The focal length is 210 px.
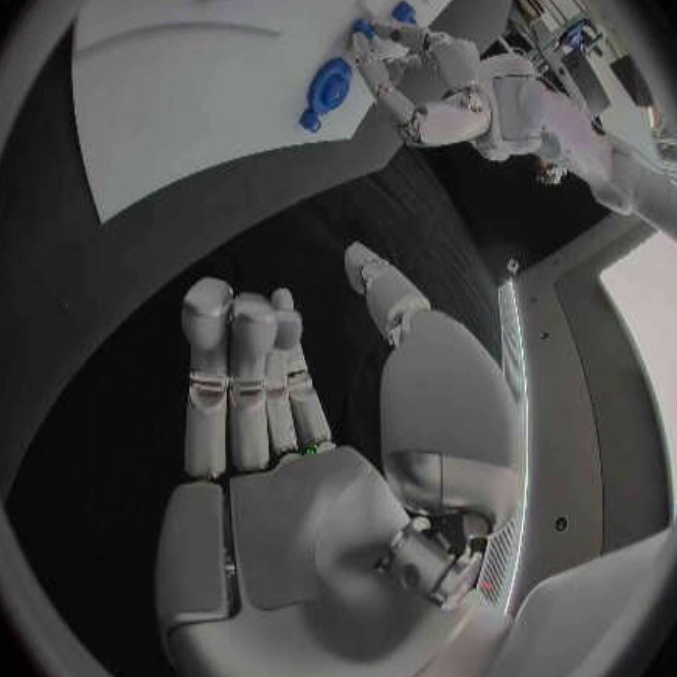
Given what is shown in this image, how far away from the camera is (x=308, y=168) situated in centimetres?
32.5

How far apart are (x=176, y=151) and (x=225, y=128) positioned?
49 millimetres

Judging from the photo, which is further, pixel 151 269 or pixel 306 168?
pixel 306 168

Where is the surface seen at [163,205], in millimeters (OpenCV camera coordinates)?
(-172, -103, 144)

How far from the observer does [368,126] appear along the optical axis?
34.6 centimetres

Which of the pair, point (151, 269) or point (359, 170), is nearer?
point (151, 269)

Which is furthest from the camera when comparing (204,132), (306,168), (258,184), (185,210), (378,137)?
(378,137)

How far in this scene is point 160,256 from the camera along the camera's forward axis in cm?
18.6

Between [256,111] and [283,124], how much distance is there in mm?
49

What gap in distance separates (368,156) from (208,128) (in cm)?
49.9

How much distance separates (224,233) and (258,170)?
95 mm

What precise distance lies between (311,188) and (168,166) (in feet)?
1.094

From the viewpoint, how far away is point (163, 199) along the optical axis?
0.459ft

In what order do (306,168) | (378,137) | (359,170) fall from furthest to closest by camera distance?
(359,170)
(378,137)
(306,168)

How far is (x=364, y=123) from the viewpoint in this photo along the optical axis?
0.322 meters

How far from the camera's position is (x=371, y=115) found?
0.314m

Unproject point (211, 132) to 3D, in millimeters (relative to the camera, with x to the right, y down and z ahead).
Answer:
(-110, -142, 125)

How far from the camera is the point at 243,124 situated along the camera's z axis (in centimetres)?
14.5

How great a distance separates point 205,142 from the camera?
12.7 centimetres

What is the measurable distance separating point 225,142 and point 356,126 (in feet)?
0.885

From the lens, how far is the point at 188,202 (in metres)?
0.172

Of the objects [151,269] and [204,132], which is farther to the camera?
[151,269]

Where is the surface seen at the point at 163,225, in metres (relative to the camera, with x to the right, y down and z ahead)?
(-0.187, -0.094, 0.162)
